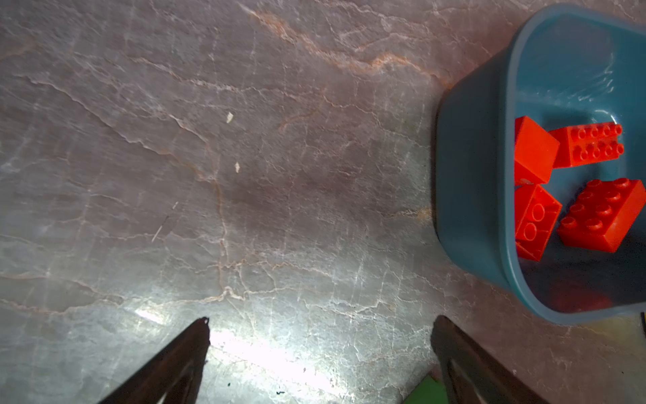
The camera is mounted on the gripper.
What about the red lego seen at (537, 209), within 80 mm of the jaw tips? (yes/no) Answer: no
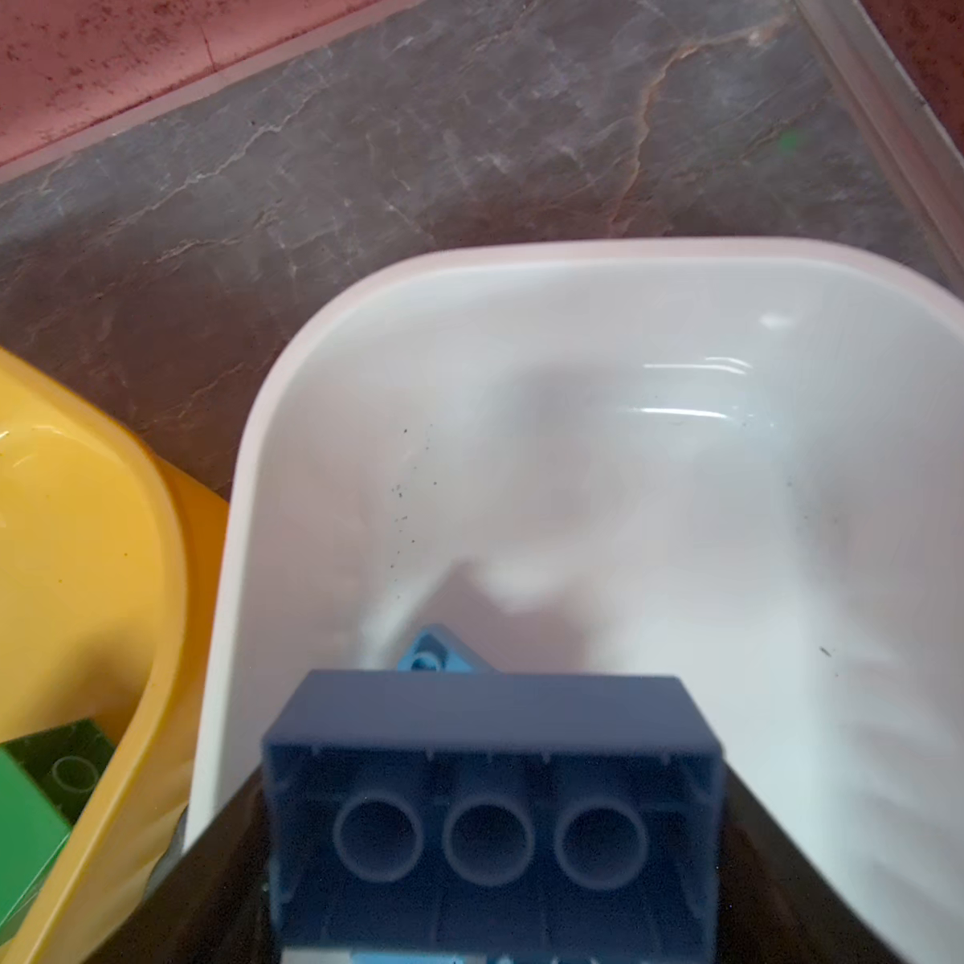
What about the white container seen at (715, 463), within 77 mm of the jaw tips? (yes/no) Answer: no
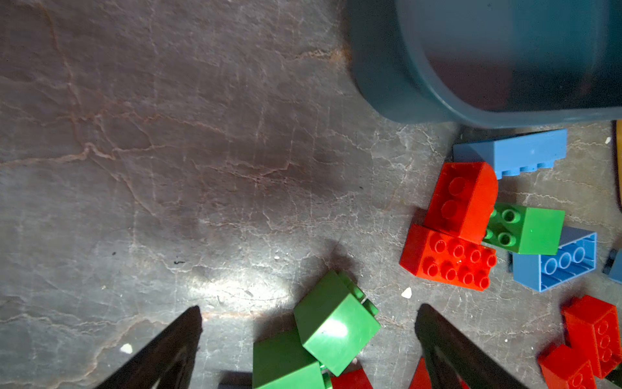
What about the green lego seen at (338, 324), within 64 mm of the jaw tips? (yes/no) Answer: yes
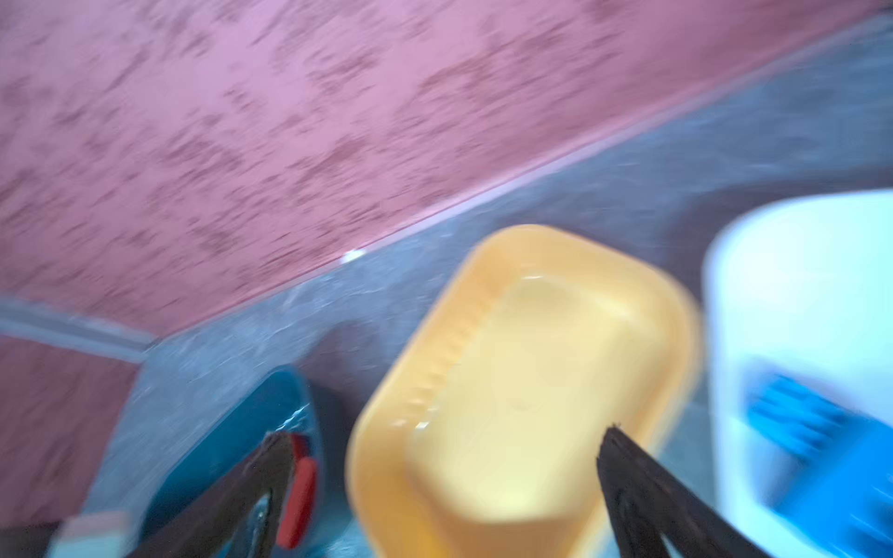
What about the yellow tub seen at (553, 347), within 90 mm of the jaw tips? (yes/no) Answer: no
